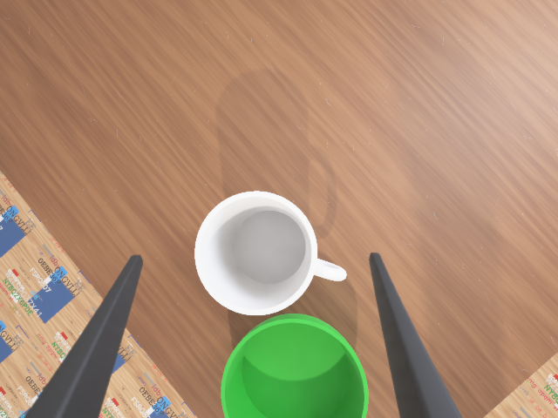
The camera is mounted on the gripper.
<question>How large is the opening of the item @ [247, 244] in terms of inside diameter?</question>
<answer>9 centimeters.</answer>
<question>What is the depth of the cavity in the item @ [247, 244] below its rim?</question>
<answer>12 centimeters.</answer>
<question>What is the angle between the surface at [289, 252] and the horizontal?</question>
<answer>0 deg.</answer>
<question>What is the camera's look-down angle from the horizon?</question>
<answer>85 deg.</answer>
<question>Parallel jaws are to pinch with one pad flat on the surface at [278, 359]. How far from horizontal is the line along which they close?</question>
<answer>90 deg.</answer>
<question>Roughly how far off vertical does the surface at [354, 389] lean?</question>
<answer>10 deg.</answer>
